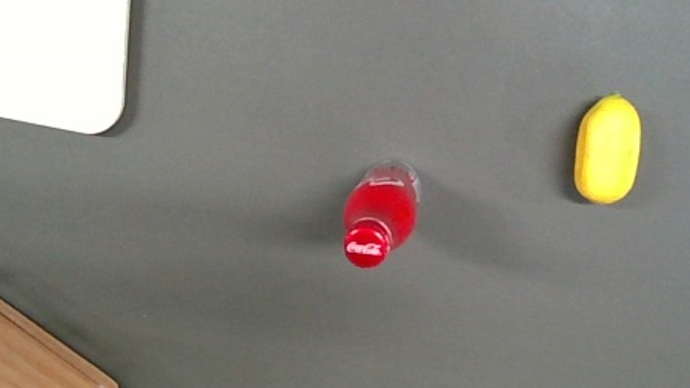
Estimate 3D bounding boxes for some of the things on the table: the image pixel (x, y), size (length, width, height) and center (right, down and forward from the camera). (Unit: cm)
1. red coca-cola bottle: [381, 211], [4.4, 4.3, 18.4], [3.1, 0.3, 43.6] cm

